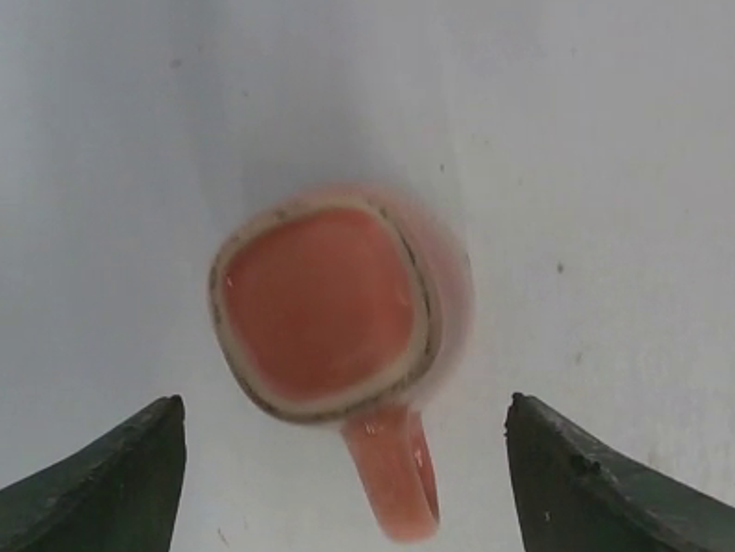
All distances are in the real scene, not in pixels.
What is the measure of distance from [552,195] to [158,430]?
0.139 meters

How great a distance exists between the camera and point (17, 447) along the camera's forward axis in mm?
232

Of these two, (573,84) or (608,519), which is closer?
(608,519)

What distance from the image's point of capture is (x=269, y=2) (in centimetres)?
23.0

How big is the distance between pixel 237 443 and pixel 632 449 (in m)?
0.121

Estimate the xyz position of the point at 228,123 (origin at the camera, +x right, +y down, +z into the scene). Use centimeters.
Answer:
(-4.4, -4.7, 22.9)

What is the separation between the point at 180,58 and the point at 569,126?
0.400 ft

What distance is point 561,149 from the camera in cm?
21.9

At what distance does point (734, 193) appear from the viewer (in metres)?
0.214

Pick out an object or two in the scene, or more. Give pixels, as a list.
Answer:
- orange mug (321, 308)

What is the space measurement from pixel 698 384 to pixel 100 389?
0.185m

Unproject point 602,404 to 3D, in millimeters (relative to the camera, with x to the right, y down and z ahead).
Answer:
(70, 39, 215)

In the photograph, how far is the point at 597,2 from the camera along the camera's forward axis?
0.220m

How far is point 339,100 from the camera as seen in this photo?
0.742 feet

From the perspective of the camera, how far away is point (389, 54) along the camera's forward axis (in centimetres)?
22.5

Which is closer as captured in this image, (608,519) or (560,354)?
(608,519)

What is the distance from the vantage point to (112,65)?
23.4cm
